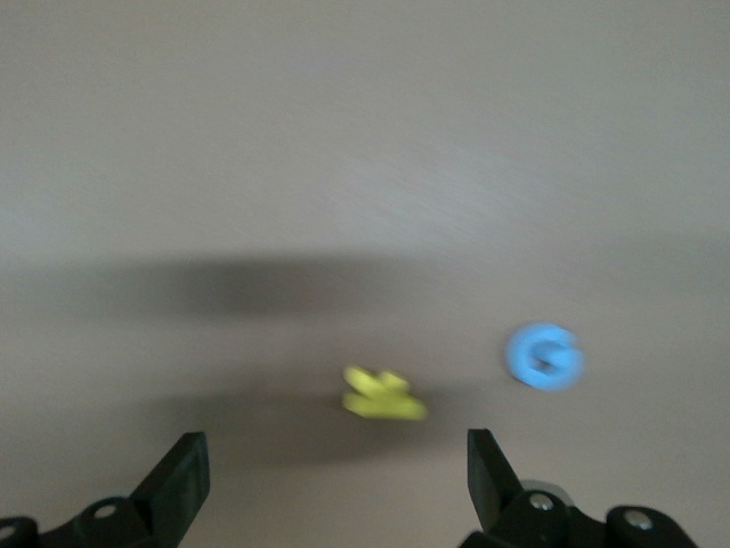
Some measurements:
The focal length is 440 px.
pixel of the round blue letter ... (545, 355)
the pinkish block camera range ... Not found.
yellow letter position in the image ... (383, 394)
